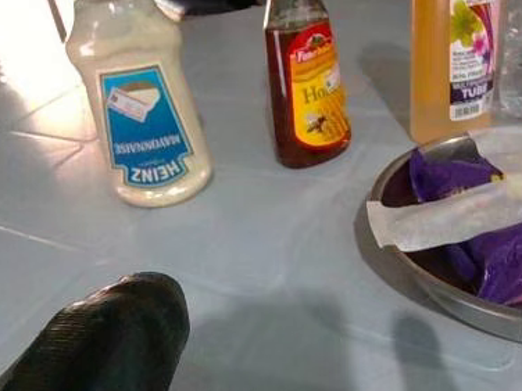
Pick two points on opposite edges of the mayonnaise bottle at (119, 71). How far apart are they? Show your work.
Real size ≈ 5.3 cm
Edges: (85, 84), (180, 51)
Size in the image = sqrt((180 - 85)^2 + (84 - 51)^2) = 101 px
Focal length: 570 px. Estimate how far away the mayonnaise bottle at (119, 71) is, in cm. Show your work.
Depth = focal length * real size / size in the image = 570 * 5.3 / 101 = 29.9 cm
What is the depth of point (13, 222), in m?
0.35
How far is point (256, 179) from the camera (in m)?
0.36
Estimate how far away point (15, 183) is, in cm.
39.9
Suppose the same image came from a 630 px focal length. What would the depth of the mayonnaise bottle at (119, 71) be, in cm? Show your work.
Depth = focal length * real size / size in the image = 630 * 5.3 / 101 = 33.1 cm
